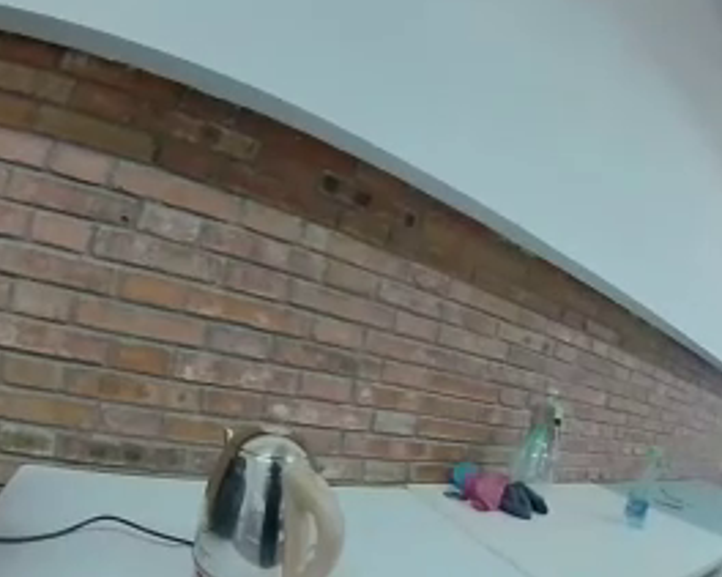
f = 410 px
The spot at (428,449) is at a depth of 100.1 centimetres.
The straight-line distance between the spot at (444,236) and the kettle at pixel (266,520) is 78.6 centimetres.
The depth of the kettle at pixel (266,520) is 42.9 centimetres.
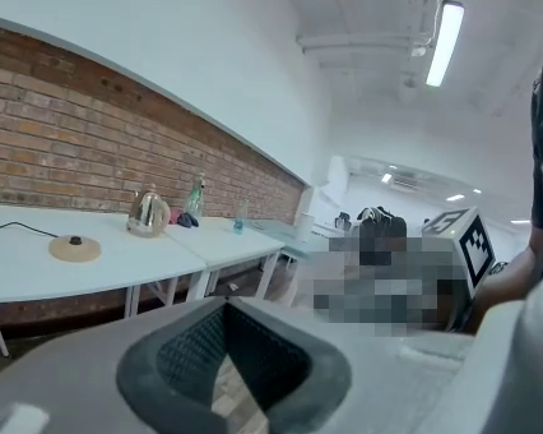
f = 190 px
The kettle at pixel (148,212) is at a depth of 69.3 centimetres.
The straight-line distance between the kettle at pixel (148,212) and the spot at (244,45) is 135.5 centimetres.
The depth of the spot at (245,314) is 9.2 centimetres.
